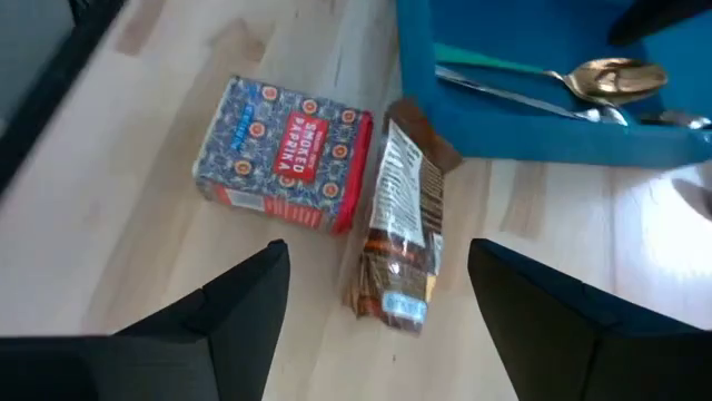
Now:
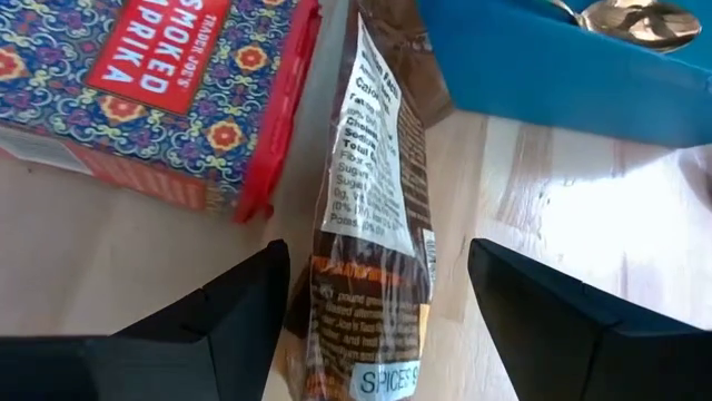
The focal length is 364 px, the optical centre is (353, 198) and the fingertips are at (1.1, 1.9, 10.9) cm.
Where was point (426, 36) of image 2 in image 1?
[432, 126]
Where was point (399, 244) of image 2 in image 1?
[414, 239]
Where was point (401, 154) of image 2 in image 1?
[421, 189]
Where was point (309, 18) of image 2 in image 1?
[367, 127]
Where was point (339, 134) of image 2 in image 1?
[379, 180]
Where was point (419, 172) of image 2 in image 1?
[436, 200]
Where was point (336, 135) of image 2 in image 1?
[377, 181]
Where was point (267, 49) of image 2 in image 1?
[347, 146]
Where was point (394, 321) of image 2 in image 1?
[409, 276]
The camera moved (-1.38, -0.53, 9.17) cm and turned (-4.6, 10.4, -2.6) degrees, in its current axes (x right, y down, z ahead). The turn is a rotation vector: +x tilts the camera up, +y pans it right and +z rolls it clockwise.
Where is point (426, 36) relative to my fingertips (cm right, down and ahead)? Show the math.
Match in image 1: (432, 126)
Lens distortion: small
Without the rotation = (432, 126) rotated by (4.6, -10.4, 2.6) degrees = (369, 99)
Parallax in y = 99 - 36 = 63 px
Pixels from centre = 99 - 198 = -99 px
Depth = (focal length · move down - pixels from centre · move ahead) / parallax = (364 · (-0.53) - (-99) · 9.17) / 63 = (-192.92 - (-907.83)) / 63 = 714.91 / 63 = 11.3 cm
Right of the camera = (x - centre x) · depth / focal length = (426 - 353) · 11.3 / 364 = 2.3 cm
Down from the camera = (y - centre y) · depth / focal length = (36 - 198) · 11.3 / 364 = -5.0 cm
Offset = (right, down, depth) - fingertips = (2.3, -5.0, 11.3) - (1.1, 1.9, 10.9) = (1.2, -6.9, 0.4) cm
Between the fingers? no
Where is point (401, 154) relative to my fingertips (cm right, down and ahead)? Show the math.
Match in image 1: (421, 189)
Lens distortion: small
Without the rotation = (421, 189) rotated by (4.6, -10.4, 2.6) degrees = (355, 162)
Parallax in x = 355 - 401 = -46 px
Pixels from centre = 355 - 353 = 2 px
Depth = (focal length · move right - pixels from centre · move ahead) / parallax = (364 · (-1.38) - 2 · 9.17) / (-46) = (-502.32 - 18.34) / (-46) = -520.66 / (-46) = 11.3 cm
Right of the camera = (x - centre x) · depth / focal length = (401 - 353) · 11.3 / 364 = 1.5 cm
Down from the camera = (y - centre y) · depth / focal length = (154 - 198) · 11.3 / 364 = -1.4 cm
Offset = (right, down, depth) - fingertips = (1.5, -1.4, 11.3) - (1.1, 1.9, 10.9) = (0.4, -3.3, 0.4) cm
Between the fingers? no
